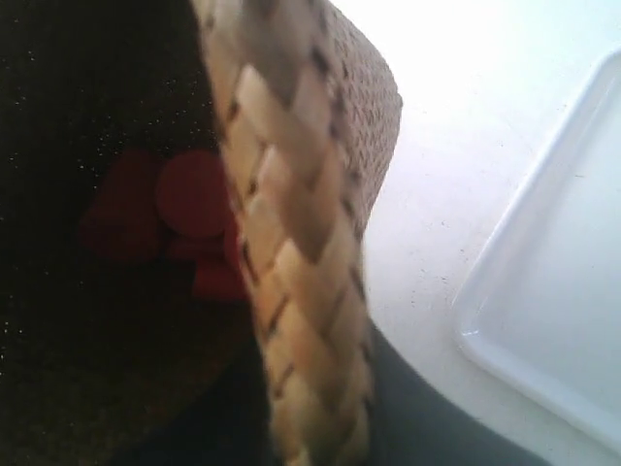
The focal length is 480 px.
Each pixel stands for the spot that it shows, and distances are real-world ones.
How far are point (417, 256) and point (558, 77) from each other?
177 mm

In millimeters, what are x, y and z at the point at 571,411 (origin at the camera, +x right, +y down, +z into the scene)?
(154, 117, 283)

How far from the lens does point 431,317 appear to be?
0.320 m

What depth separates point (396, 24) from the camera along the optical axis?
41.9 centimetres

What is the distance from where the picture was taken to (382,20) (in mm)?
424

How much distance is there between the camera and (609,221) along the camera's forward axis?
319 millimetres

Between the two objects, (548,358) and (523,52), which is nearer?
(548,358)

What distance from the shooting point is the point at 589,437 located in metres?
0.276

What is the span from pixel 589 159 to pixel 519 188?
0.051m

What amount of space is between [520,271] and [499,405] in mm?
86

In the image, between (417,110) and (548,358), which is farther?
(417,110)

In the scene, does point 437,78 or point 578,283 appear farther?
point 437,78

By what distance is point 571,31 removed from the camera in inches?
14.88

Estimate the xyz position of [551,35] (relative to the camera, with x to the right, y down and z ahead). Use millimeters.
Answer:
(191, -139, 381)

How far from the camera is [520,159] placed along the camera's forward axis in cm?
34.8

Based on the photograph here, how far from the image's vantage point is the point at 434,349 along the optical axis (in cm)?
31.2

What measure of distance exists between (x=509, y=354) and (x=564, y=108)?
18.5cm

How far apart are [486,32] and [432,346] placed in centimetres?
25.7

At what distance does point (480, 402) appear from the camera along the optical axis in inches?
11.63

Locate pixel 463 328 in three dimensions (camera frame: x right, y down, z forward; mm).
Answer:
(101, 76, 313)

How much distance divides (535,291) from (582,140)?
0.118m
